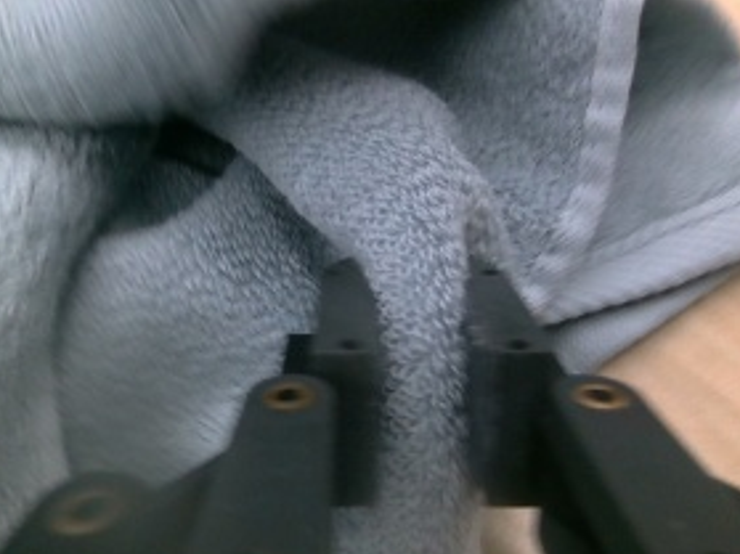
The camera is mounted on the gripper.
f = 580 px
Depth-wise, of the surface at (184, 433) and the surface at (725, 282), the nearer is the surface at (184, 433).
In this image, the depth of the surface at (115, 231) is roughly 11 cm.
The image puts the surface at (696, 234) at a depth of 14 cm.
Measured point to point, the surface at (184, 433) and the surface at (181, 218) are 4 cm apart.
